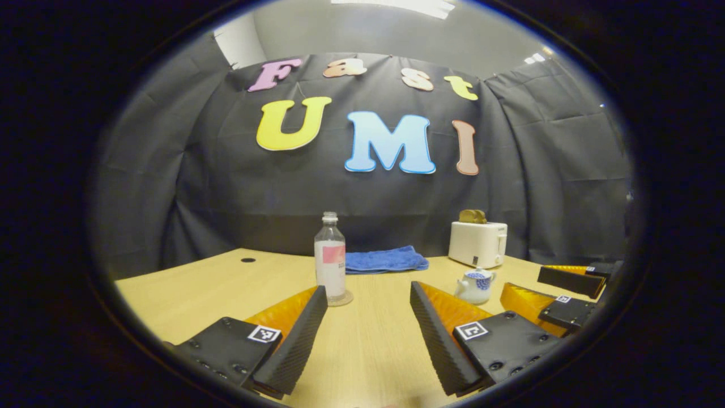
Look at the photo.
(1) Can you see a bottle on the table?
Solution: Yes, there is a bottle standing on the table.
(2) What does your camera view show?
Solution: A light wooden table holds a clear bottle, a blue towel, a white toaster and a small white pot with a blue pattern, in front of a dark curtain with colourful letters on it.
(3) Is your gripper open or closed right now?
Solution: It is open.
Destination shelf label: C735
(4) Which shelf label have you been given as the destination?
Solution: C735
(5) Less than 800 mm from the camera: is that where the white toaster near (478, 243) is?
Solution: Yes.
